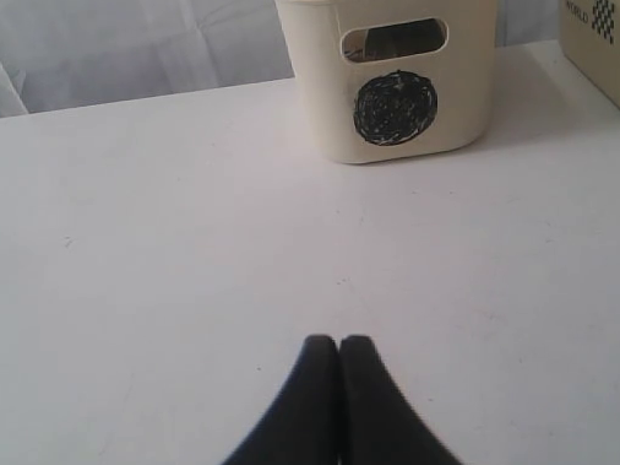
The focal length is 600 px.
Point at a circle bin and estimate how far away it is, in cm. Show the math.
Pixel: (418, 101)
Endpoints: (291, 57), (494, 57)
Size in the image = 494 - 291 = 203 px
Real size ≈ 15.9 cm
Distance = focal length * real size / size in the image = 600 * 15.9 / 203 = 47.0 cm
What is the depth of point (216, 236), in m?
0.46
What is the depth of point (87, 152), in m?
0.62
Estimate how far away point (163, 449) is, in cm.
30.6
